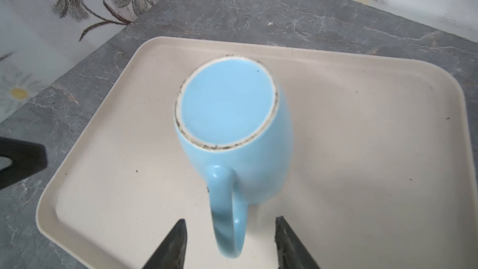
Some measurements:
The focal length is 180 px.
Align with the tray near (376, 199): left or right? right
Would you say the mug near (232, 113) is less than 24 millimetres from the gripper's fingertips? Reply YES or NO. NO
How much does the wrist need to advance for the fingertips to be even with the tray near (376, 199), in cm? 4.5 centimetres
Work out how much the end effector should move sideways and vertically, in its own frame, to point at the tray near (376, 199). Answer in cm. right by 12.2 centimetres, then down by 2.9 centimetres
